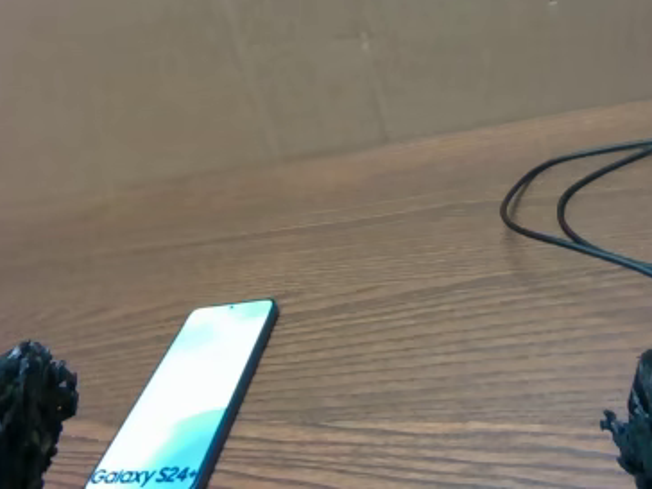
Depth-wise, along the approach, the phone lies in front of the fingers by 160 mm.
